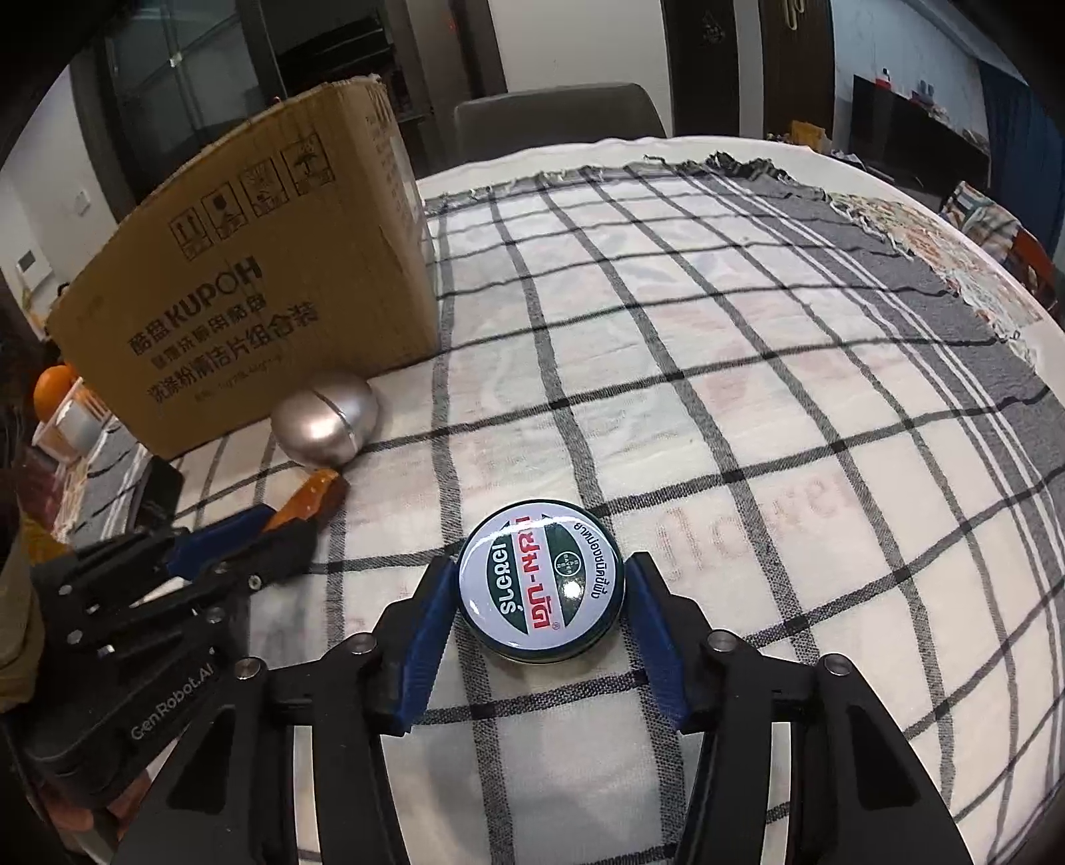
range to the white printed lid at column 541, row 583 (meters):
0.102
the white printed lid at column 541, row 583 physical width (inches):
1.7
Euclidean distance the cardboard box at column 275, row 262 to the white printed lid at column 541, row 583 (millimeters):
169
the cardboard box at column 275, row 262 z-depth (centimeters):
13.7
